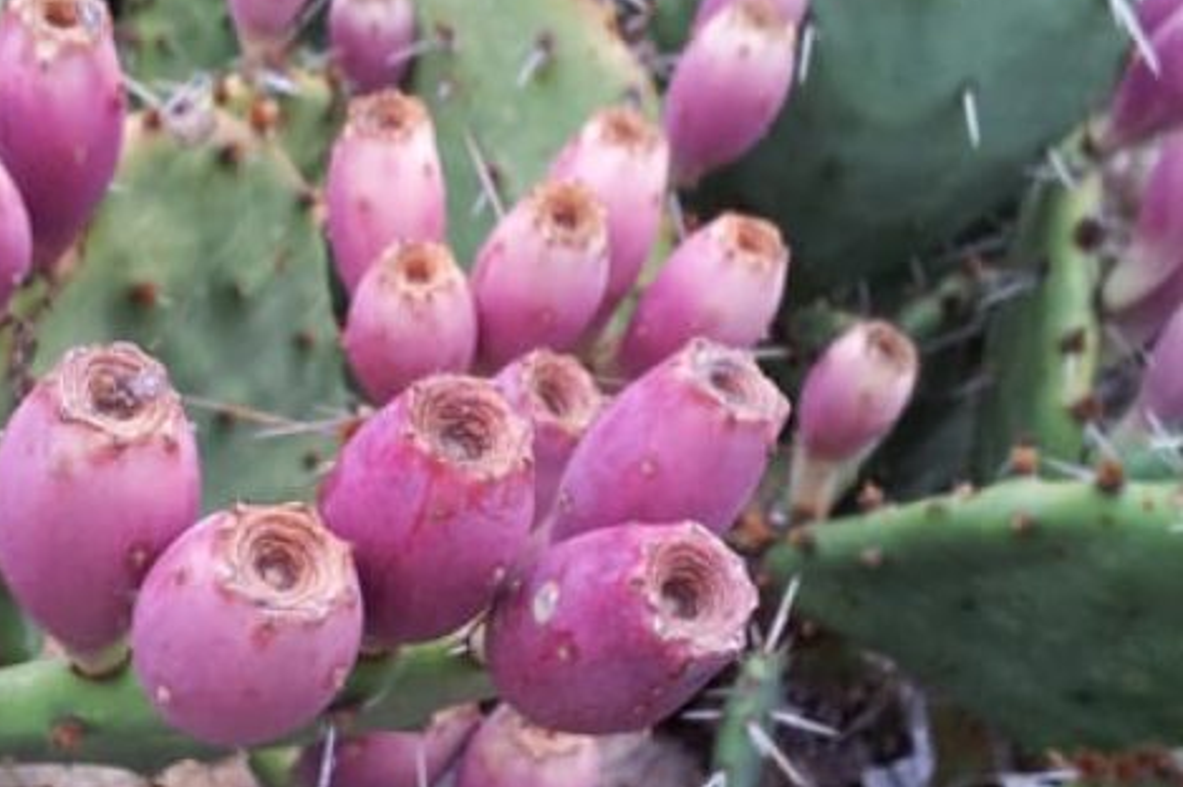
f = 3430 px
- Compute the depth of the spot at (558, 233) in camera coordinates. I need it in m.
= 0.545
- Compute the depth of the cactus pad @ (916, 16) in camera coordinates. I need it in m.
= 0.680
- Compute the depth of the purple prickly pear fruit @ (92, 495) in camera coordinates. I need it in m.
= 0.444
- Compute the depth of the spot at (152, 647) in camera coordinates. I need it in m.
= 0.446
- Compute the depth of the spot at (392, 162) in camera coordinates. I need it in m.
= 0.567
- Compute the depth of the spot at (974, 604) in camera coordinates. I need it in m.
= 0.602
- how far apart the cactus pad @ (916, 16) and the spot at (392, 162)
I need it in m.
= 0.158
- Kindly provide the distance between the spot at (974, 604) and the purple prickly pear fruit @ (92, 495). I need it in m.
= 0.212
